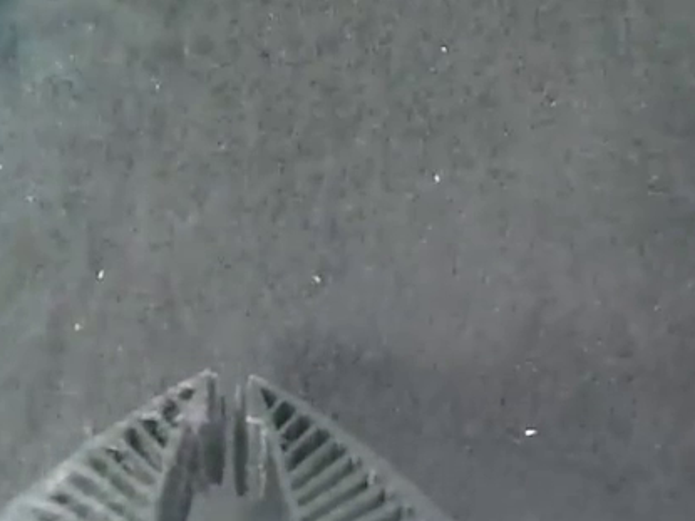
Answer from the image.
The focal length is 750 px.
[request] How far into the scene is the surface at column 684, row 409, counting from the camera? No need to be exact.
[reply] About 0.16 m
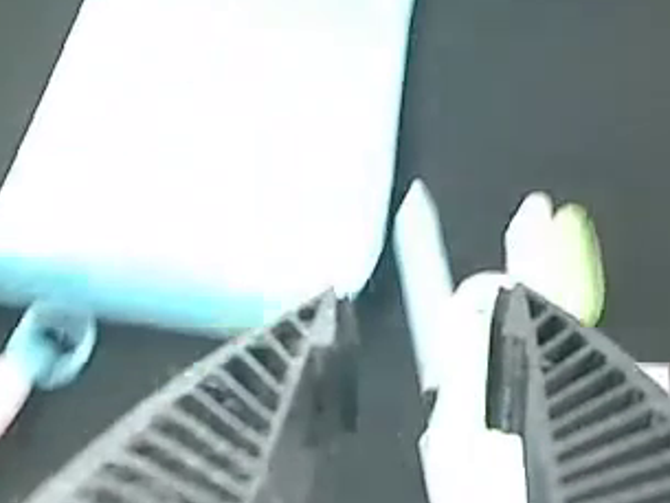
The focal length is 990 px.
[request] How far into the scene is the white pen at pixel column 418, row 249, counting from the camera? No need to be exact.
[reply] About 0.36 m
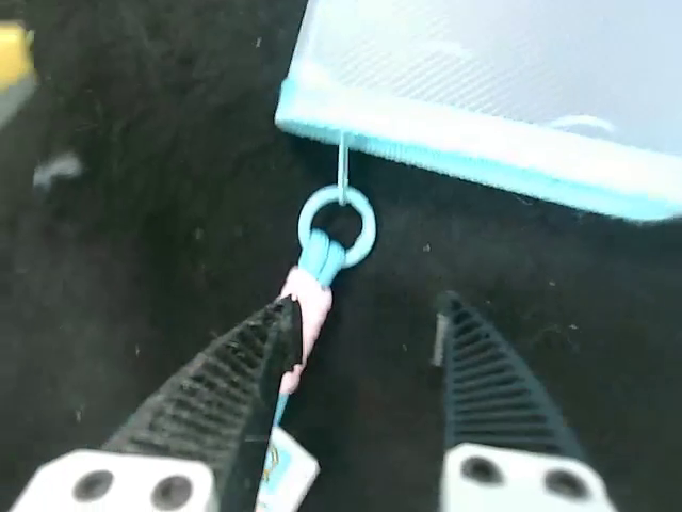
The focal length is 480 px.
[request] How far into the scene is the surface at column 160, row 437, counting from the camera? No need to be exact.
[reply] About 0.09 m
